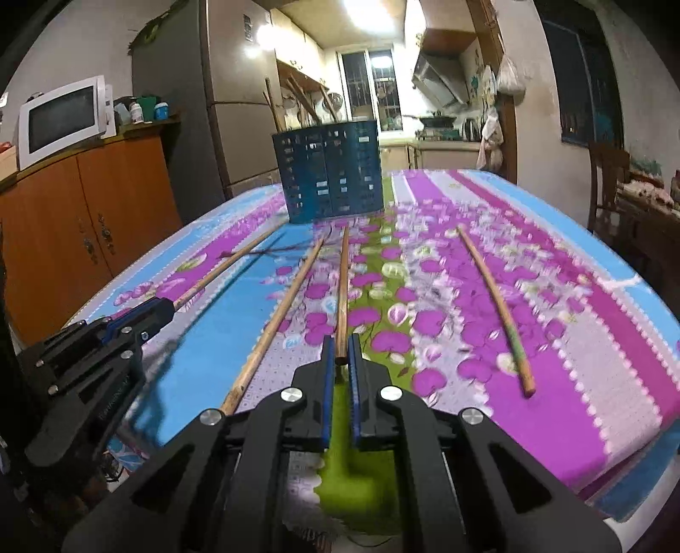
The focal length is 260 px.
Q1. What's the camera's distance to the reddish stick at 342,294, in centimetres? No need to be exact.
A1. The camera is 20 centimetres from the reddish stick at 342,294.

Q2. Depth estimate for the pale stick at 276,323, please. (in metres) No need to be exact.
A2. It's about 0.18 metres away.

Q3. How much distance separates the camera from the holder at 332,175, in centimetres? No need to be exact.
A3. It's about 34 centimetres away.

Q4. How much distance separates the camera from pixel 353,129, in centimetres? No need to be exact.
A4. 30 centimetres from the camera.

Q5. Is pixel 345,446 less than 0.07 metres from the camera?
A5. No.

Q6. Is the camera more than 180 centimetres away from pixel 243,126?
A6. No.

